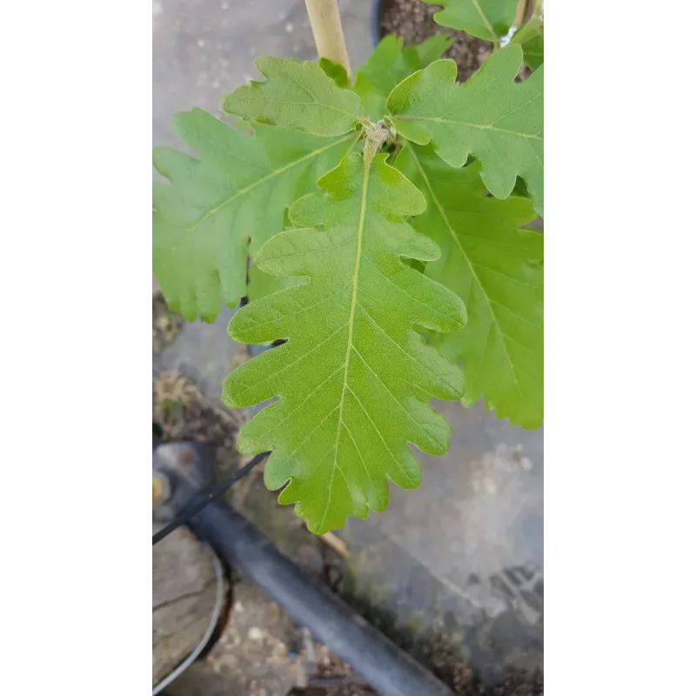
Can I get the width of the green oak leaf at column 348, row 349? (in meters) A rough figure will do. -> 0.09 m.
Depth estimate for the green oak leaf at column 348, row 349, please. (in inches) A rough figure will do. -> 13 in.
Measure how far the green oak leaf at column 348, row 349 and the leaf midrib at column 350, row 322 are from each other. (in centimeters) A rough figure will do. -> 1 cm.
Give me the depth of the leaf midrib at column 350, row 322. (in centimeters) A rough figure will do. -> 32 cm.
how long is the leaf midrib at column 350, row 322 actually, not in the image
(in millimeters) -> 141 mm.
